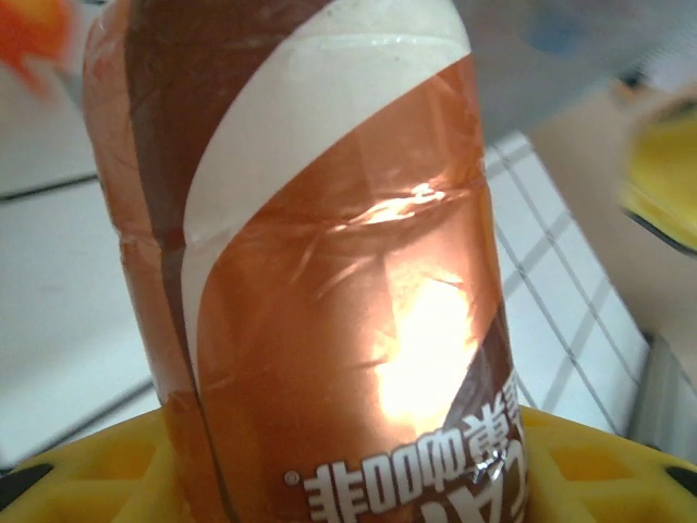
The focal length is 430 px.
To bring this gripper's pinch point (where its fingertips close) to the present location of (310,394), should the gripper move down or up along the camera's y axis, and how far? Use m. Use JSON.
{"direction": "up", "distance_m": 0.019}

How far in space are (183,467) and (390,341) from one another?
35 mm

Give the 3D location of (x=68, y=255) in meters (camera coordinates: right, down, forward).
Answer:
(-0.123, -0.004, 0.189)

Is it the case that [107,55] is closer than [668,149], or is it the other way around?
[107,55]

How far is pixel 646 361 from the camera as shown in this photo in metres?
0.55

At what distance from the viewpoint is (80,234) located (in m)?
0.20

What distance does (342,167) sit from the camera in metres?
0.05

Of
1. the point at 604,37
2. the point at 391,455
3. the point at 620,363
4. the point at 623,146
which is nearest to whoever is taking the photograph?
the point at 391,455

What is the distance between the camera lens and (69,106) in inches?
8.35

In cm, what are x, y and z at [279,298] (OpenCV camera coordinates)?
(-0.8, 0.4, 4.9)

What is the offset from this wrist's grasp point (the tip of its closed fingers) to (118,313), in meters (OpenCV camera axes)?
(-0.105, -0.012, 0.100)

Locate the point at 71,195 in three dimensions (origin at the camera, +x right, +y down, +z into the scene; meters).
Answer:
(-0.128, -0.032, 0.199)

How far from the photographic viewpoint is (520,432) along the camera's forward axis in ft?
0.20

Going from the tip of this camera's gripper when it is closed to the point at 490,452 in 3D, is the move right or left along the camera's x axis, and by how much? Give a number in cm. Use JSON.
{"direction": "right", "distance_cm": 1.7}

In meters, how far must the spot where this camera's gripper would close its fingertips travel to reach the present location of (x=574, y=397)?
0.39

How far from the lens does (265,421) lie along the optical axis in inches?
1.96

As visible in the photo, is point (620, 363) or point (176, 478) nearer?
point (176, 478)

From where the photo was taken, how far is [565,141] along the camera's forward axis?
0.59 meters

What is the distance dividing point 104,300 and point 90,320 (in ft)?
0.04

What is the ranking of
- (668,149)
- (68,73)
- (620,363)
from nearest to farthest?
(668,149), (68,73), (620,363)

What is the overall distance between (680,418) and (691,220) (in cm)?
54.2

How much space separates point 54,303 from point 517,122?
323 mm

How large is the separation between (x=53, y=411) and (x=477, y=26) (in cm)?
29.3

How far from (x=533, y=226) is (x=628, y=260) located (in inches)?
8.96

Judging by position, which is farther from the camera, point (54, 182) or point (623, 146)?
point (623, 146)

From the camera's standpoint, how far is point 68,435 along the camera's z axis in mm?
167

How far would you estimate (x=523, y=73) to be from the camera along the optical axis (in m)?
0.28
